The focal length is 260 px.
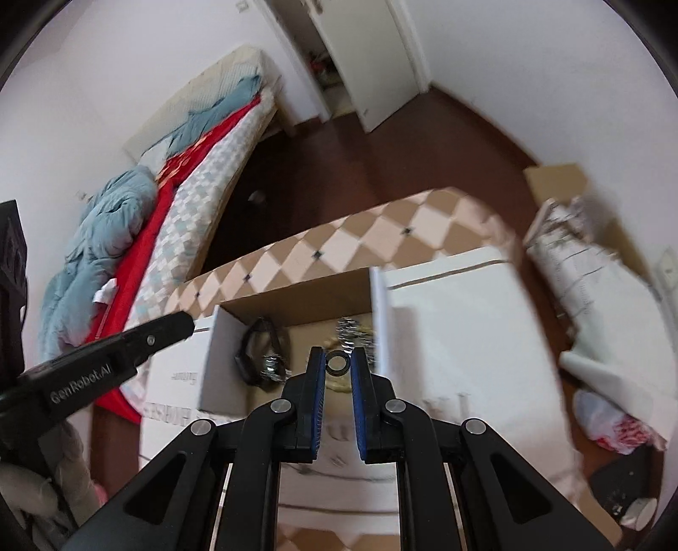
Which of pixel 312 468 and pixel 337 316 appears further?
pixel 337 316

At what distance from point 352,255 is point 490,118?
1.322m

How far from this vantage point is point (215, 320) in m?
0.259

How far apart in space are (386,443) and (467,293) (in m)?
0.217

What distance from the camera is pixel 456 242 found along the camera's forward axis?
278 mm

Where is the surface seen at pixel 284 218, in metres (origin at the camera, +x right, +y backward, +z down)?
(-0.263, -1.253, -0.348)

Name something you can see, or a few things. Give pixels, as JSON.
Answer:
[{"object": "small black ring", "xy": [338, 365]}, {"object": "dark bangle", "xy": [259, 356]}]

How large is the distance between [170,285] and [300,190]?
3.231ft

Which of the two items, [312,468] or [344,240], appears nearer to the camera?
[312,468]

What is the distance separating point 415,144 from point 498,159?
1.507 ft

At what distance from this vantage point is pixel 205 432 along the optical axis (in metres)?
0.061

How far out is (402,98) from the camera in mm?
1508

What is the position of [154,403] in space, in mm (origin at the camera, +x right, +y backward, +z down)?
(-307, -328, 194)

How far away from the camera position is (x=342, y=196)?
3.844ft

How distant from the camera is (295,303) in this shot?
0.264 meters

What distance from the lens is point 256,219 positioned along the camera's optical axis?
1353mm

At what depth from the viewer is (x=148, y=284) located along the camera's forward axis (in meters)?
0.509

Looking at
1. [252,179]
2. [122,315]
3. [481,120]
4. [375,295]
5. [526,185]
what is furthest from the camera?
[252,179]
